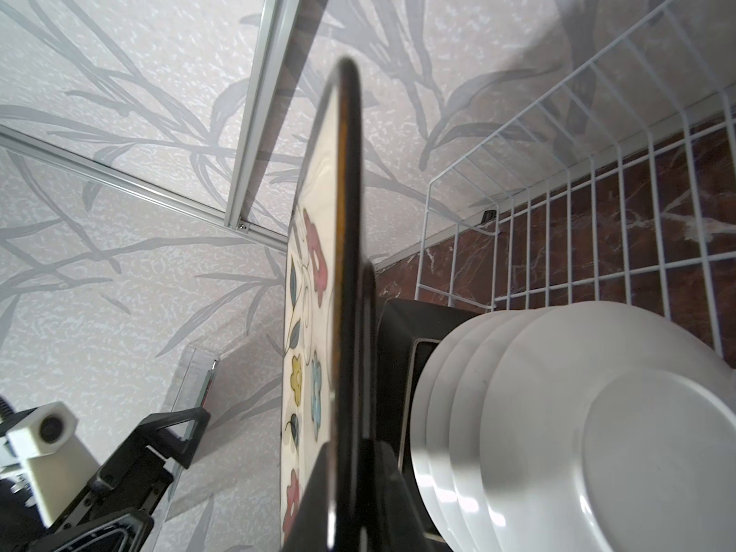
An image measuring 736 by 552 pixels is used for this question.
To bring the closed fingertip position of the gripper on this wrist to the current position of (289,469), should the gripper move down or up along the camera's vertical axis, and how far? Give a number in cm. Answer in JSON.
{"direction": "down", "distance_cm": 5.2}

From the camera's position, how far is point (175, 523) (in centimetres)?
63.9

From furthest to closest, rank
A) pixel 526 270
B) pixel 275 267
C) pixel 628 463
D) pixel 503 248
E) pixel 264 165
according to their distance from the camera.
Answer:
pixel 275 267
pixel 264 165
pixel 503 248
pixel 526 270
pixel 628 463

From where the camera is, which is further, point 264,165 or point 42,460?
point 264,165

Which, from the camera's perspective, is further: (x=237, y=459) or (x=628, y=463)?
(x=237, y=459)

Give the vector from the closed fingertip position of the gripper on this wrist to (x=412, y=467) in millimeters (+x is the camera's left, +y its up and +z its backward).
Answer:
(-41, -89, -151)

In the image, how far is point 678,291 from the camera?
28.7 centimetres

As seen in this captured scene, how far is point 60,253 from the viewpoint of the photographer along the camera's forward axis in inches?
24.70

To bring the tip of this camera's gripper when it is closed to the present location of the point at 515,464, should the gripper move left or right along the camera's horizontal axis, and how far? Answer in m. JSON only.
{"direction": "right", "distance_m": 0.092}

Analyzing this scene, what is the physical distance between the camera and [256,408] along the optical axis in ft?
2.48

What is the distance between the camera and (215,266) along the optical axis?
771 mm

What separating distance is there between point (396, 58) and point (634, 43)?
22.3cm

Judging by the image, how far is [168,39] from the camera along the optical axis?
14.91 inches

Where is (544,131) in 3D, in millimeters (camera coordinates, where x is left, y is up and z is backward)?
(-219, 169, -403)

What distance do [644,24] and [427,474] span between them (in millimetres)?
403

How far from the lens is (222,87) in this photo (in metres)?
0.43

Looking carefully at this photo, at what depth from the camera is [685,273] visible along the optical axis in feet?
0.94

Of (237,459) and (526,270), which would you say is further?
(237,459)

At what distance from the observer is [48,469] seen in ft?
0.78

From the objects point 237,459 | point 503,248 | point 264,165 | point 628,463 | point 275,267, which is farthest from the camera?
point 275,267

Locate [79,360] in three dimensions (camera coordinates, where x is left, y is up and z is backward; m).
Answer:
(0.603, -0.165, -0.611)

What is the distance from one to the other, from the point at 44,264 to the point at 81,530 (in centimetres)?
65.9

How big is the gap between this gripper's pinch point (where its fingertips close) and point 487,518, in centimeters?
15.5

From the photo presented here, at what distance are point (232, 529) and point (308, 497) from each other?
846 mm

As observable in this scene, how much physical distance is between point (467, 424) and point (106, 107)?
693mm

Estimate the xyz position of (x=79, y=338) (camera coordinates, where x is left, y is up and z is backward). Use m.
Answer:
(0.609, -0.123, -0.617)

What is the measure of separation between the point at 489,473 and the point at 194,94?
21.96 inches
